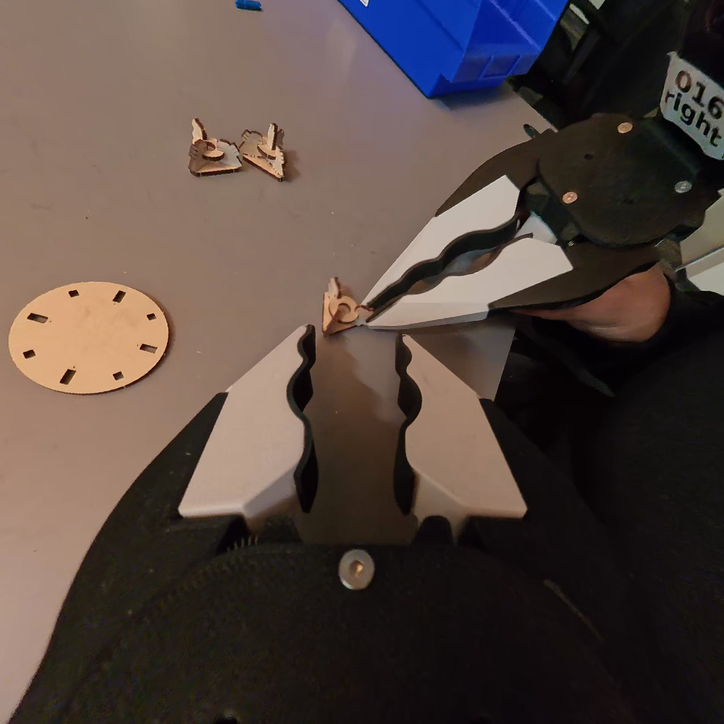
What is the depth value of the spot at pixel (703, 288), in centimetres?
221.6 cm

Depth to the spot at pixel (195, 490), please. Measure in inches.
2.6 in

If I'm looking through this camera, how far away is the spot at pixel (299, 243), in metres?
0.194 m

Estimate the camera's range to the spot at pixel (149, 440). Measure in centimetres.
12.6 cm

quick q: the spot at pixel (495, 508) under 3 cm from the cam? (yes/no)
no

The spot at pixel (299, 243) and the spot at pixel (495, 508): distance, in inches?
7.2 in

